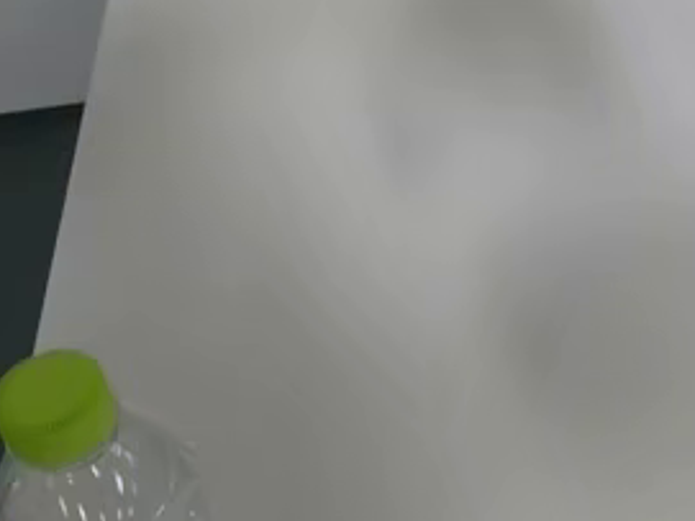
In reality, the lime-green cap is 30 mm wide.
